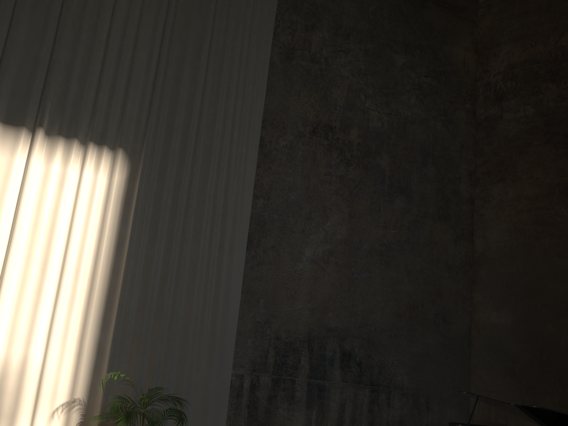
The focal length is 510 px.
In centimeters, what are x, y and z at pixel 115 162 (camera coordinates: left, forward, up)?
(230, 708, 68)

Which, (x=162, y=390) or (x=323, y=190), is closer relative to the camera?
(x=162, y=390)

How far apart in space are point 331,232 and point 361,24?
3848 millimetres

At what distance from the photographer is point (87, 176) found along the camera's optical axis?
6.92 metres

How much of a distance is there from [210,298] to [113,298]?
1.27 metres

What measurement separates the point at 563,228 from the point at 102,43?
749cm

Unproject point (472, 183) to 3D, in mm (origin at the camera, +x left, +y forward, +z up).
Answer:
(-3322, 9094, 511)

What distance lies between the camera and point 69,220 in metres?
6.74

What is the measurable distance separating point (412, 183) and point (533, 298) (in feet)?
8.72

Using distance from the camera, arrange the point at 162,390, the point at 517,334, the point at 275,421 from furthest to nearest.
the point at 517,334 > the point at 275,421 > the point at 162,390

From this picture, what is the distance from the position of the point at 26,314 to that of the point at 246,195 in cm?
334

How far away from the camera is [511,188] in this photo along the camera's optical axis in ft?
28.3

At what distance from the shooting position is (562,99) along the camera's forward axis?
8817 millimetres

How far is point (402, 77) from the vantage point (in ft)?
30.5

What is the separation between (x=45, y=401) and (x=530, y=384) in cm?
676

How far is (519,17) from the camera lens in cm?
969

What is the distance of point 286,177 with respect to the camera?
316 inches

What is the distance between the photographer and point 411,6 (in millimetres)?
9819

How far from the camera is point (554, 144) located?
858 centimetres

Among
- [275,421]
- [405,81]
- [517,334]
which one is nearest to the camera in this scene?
[275,421]

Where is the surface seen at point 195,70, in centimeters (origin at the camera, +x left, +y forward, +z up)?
(132, 789, 209)

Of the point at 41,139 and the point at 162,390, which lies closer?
the point at 162,390

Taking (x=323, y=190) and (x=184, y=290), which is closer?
(x=184, y=290)
